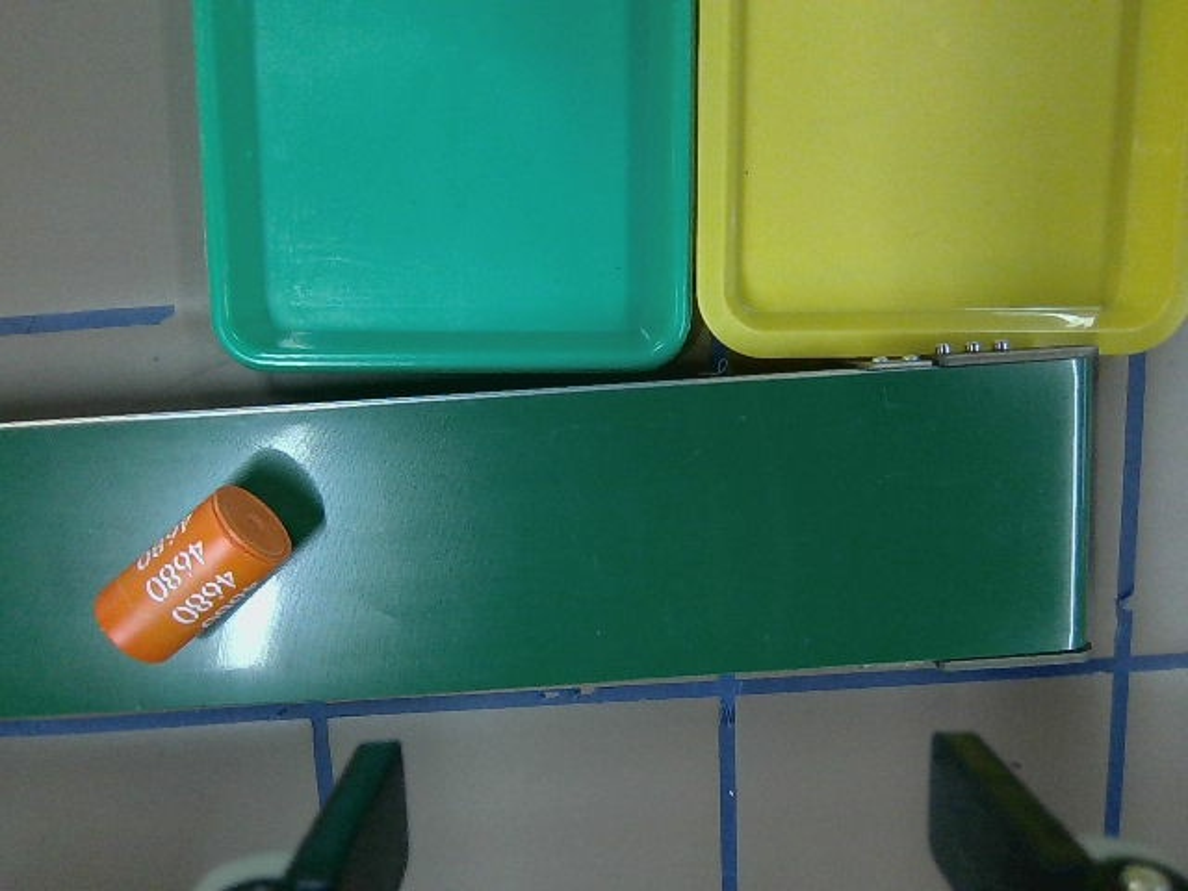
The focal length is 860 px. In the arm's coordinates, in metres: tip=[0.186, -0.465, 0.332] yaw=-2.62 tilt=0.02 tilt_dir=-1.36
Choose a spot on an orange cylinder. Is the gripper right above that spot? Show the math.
Orange cylinder: pixel (229, 542)
Spot straight below the gripper: (621, 512)
Error right in the picture ≈ -0.183 m
Error up in the picture ≈ -0.006 m
Picture right, in the arm's axes = (cos(yaw), sin(yaw)) = (cos(-2.62), sin(-2.62)) = (-0.867, -0.498)
Picture up, in the arm's axes = (-sin(yaw), cos(yaw)) = (0.498, -0.867)
Move = error right × picture right + error up × picture up = -0.183 × (-0.867, -0.498) + (-0.006) × (0.498, -0.867) = (0.156, 0.096) m
New position = tip + move = (0.186, -0.465) + (0.156, 0.096) = (0.342, -0.369) m
Distance to move = √(0.156² + 0.096²) = 0.183 m
Lined up (within 0.02 m)? 0.183 ≥ 0.02, so no
